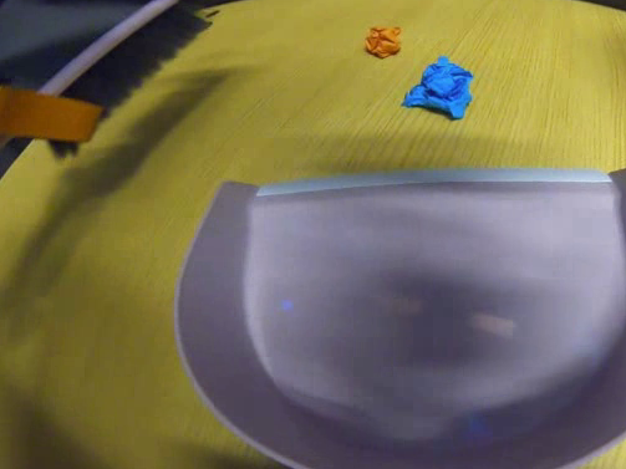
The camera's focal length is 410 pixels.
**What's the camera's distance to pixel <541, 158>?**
It's about 17.5 centimeters away.

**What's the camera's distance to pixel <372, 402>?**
It's about 12.7 centimeters away.

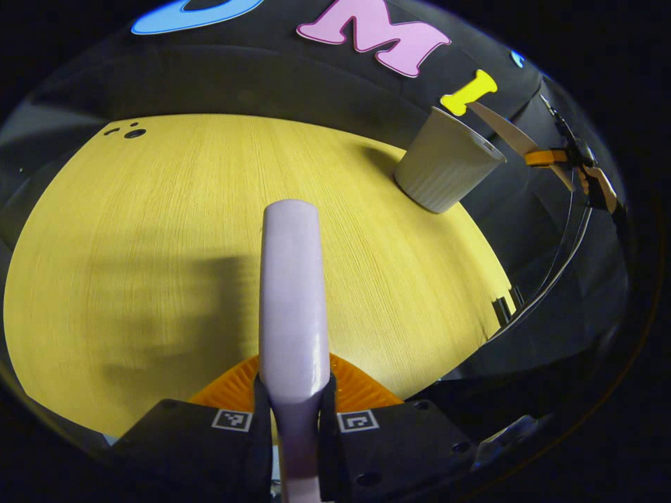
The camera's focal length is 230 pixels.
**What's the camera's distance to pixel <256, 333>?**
It's about 21.1 centimeters away.

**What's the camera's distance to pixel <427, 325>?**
It's about 32.7 centimeters away.

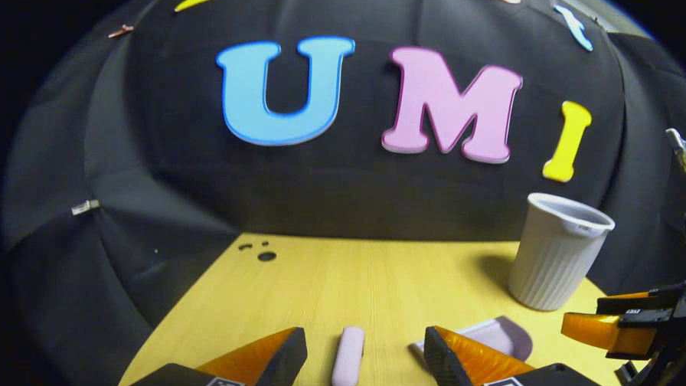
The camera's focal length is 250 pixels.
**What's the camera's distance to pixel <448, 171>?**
It's about 60.5 centimeters away.

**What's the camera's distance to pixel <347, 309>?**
It's about 46.6 centimeters away.

